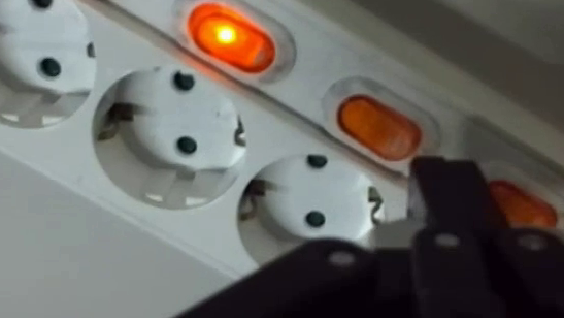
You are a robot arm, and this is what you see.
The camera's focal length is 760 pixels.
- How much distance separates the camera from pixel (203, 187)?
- 206 millimetres.
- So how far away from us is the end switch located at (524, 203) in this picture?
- 186 millimetres.
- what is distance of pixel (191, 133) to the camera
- 206 millimetres.
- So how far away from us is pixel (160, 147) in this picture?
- 210 millimetres.
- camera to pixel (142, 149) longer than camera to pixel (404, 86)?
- Yep.
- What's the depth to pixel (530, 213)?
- 187 millimetres.
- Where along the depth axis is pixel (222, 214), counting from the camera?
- 200 millimetres.
